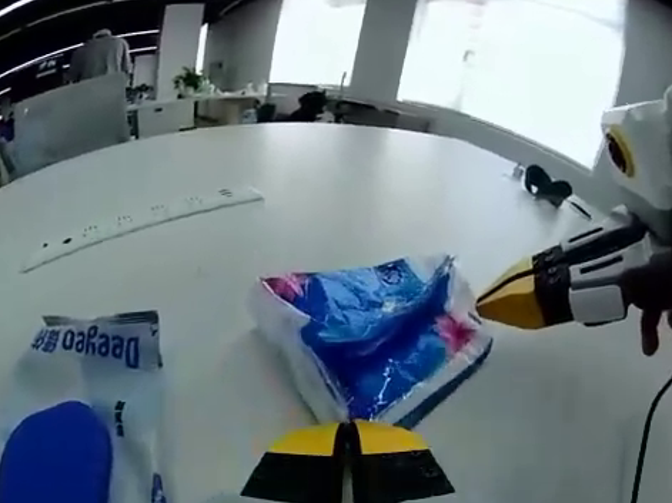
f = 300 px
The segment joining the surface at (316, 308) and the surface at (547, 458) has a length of 16.4 cm.
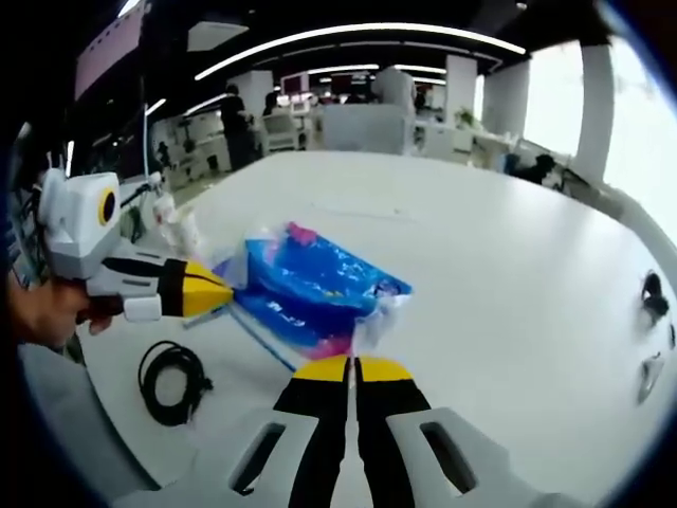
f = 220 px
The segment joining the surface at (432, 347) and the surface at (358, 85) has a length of 343.3 cm.
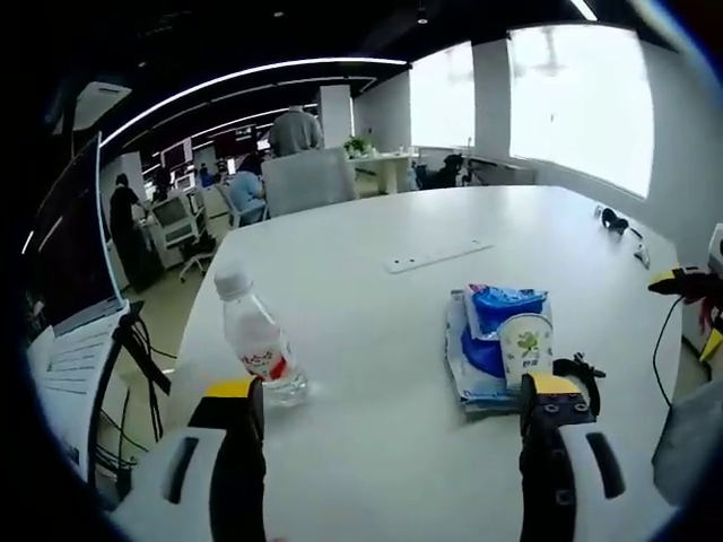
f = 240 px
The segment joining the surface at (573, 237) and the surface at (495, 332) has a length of 61.6 cm.
